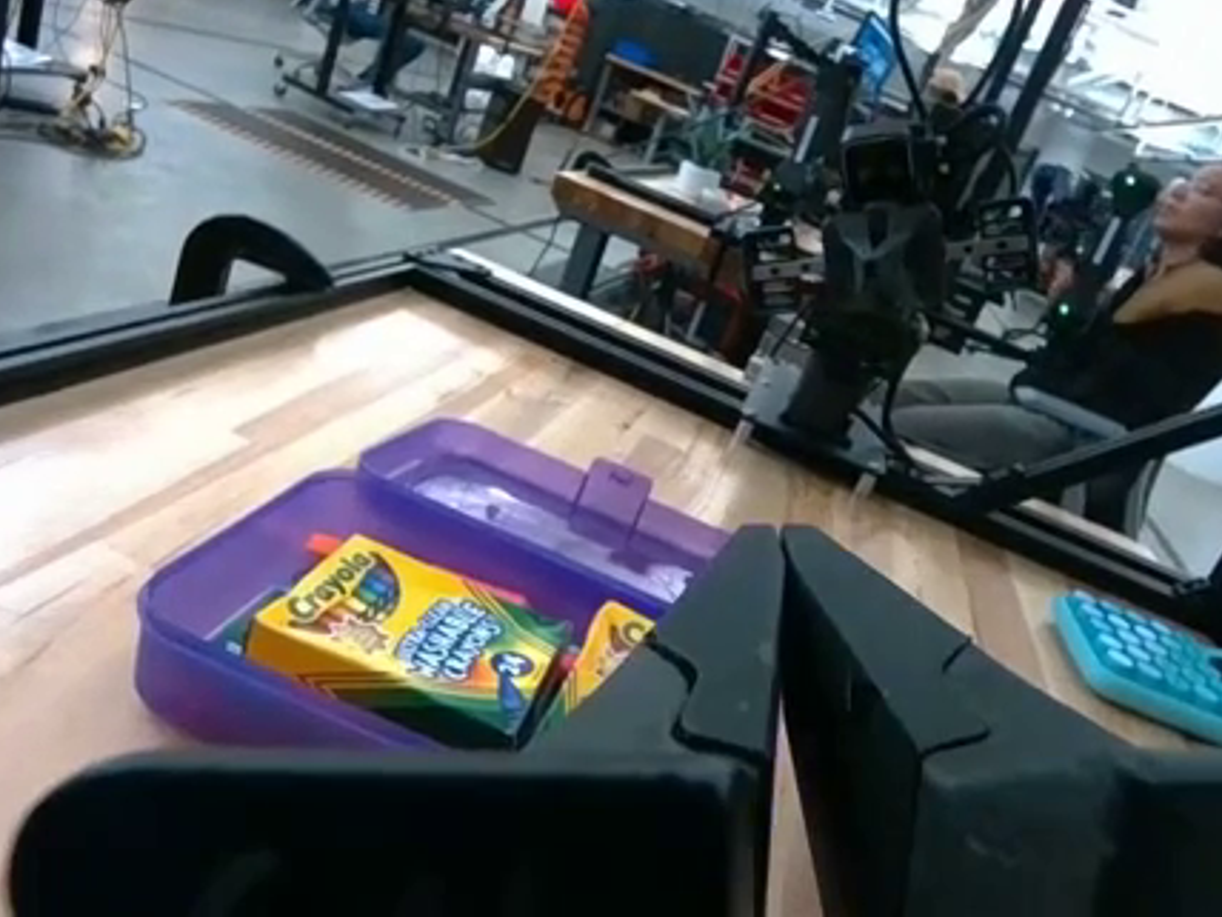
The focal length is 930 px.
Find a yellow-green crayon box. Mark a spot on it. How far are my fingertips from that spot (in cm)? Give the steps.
Where the fingertips would meet: pixel (793, 572), depth ≈ 11.0 cm
Yellow-green crayon box: pixel (389, 632), depth ≈ 33.3 cm
Ahead = object depth - fingertip depth = 33.3 - 11.0 = 22.3 cm
Right of the fingertips ≈ -12.5 cm
Down from the fingertips ≈ 6.1 cm
Total distance = sqrt(ahead^2 + right^2 + down^2) = sqrt(22.3^2 + (-12.5)^2 + 6.1^2) = 26.3 cm
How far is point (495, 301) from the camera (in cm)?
79.2
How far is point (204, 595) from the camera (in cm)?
33.8
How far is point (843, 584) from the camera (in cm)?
8.6
